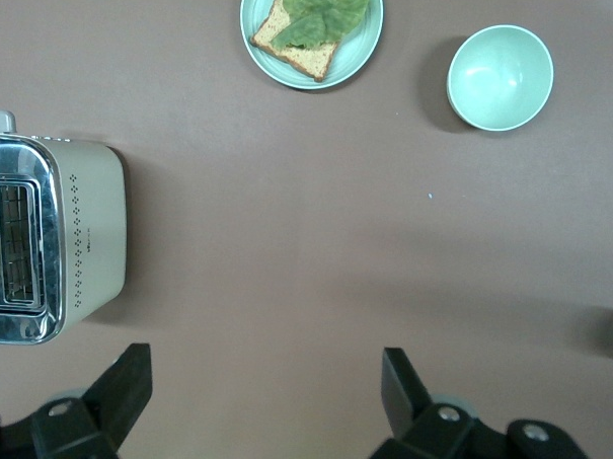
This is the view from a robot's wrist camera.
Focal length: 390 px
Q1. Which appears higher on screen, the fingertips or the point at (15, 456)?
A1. the fingertips

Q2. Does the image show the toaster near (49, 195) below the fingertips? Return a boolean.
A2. false

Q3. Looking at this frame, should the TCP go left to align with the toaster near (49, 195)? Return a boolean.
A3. true

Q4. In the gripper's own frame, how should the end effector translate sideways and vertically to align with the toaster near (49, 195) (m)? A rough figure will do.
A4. left by 0.27 m / up by 0.07 m

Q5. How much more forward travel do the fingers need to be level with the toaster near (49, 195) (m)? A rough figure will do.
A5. 0.29 m

